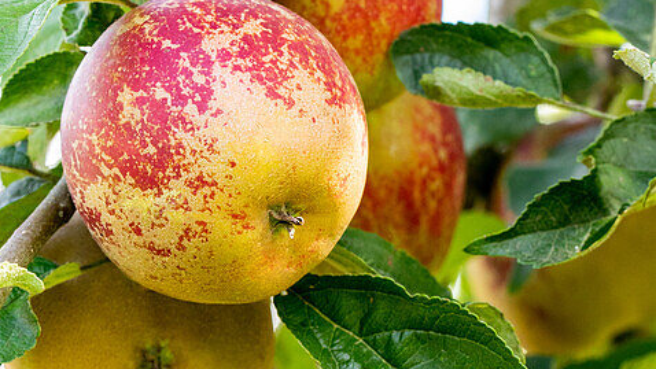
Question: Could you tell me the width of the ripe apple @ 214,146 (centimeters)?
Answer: 7.3 cm

